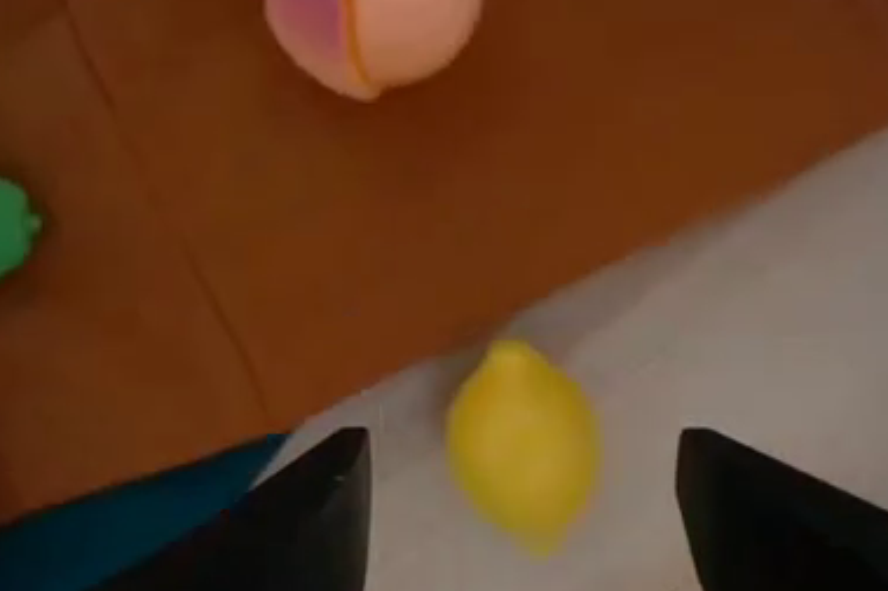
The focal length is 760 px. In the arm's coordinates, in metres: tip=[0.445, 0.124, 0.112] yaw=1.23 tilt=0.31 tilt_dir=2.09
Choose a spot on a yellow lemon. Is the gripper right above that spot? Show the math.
Yellow lemon: at (518, 432)
Spot straight below the gripper: (415, 361)
Error right in the picture ~ 0.022 m
Error up in the picture ~ -0.014 m
Picture right, in the arm's axes = (cos(yaw), sin(yaw)) = (cos(1.23), sin(1.23)) = (0.334, 0.942)
Picture up, in the arm's axes = (-sin(yaw), cos(yaw)) = (-0.942, 0.334)
Move = error right * picture right + error up * picture up = 0.022 * (0.334, 0.942) + (-0.014) * (-0.942, 0.334) = (0.021, 0.016) m
Goal = tip + move = (0.445, 0.124) + (0.021, 0.016) = (0.466, 0.140) m
Distance to move = sqrt(0.021**2 + 0.016**2) = 0.026 m
Lined up (within 0.02 m)? 0.026 >= 0.02, so no
